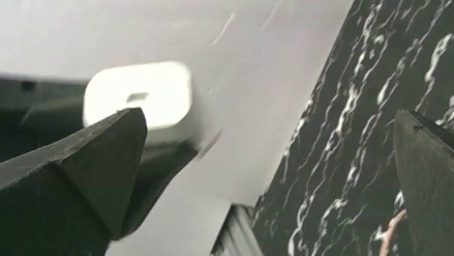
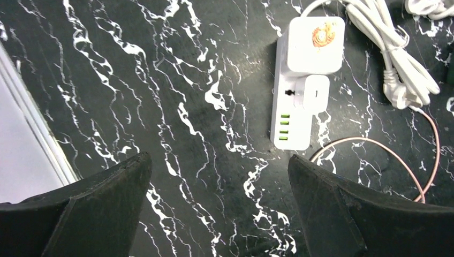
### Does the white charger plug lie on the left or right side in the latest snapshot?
right

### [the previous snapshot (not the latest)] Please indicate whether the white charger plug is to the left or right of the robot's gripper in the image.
left

